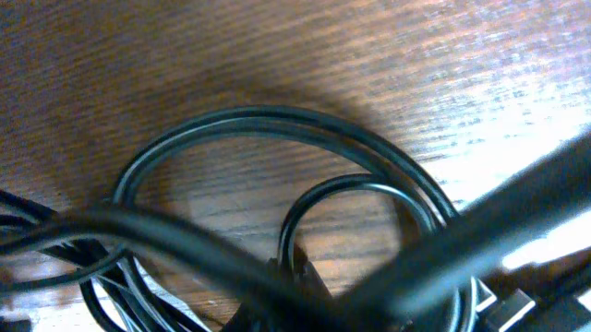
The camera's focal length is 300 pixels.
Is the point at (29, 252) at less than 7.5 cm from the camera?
nope

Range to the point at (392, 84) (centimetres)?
About 7.6 cm.

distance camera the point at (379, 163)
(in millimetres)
About 80 mm from the camera.

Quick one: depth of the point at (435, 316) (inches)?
I'd say 3.3 in.

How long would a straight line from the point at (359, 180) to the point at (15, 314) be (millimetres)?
Around 161 mm.

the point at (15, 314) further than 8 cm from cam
yep

